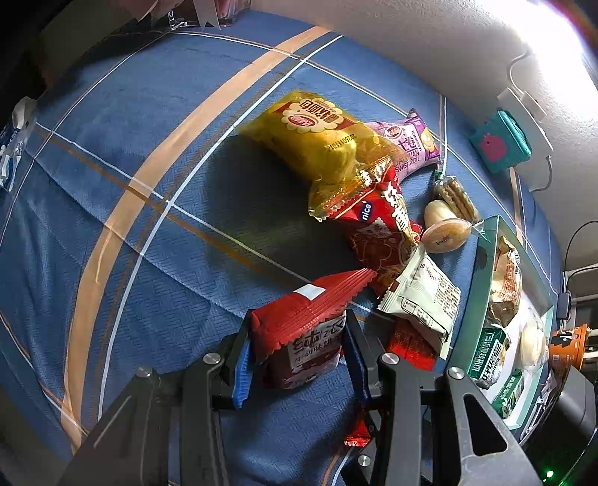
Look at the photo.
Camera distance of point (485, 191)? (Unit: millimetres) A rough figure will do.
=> around 235 mm
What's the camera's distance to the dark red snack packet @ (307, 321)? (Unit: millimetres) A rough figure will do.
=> around 91 mm
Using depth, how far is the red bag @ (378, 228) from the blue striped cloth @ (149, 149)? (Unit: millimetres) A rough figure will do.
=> around 183 mm
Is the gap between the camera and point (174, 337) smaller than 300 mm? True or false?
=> true
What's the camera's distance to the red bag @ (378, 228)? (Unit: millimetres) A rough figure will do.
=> around 129 mm
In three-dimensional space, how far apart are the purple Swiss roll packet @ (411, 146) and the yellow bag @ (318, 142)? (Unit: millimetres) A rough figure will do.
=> around 95 mm
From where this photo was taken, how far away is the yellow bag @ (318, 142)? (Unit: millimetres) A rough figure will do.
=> around 124 mm
